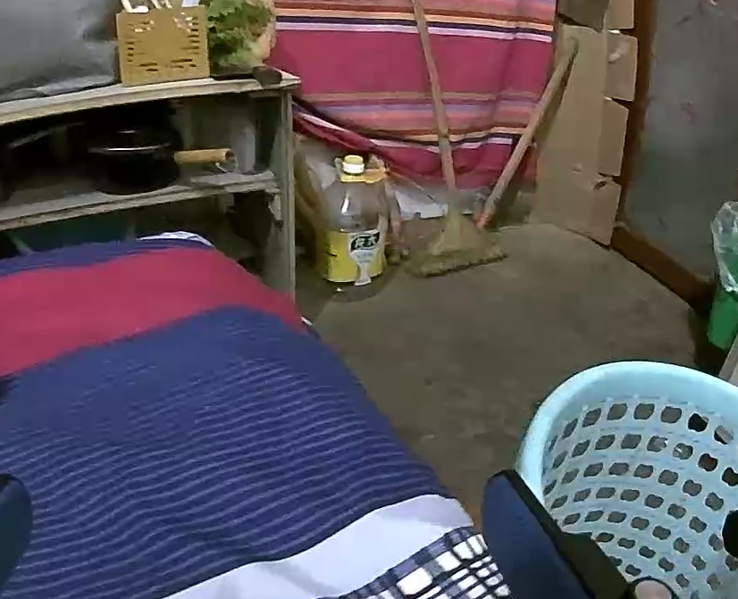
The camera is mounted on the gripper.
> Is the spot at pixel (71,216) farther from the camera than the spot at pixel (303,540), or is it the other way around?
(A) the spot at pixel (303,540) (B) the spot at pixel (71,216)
(B)
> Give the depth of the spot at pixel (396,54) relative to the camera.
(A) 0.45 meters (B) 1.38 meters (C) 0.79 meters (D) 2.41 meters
(B)
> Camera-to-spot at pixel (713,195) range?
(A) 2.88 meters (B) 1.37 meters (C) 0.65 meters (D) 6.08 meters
(B)
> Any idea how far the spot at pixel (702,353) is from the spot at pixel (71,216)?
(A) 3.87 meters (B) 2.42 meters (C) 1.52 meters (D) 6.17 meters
(C)
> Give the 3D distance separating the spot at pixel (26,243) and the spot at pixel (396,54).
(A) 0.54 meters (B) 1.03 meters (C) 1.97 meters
(B)
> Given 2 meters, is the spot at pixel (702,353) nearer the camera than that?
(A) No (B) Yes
(B)
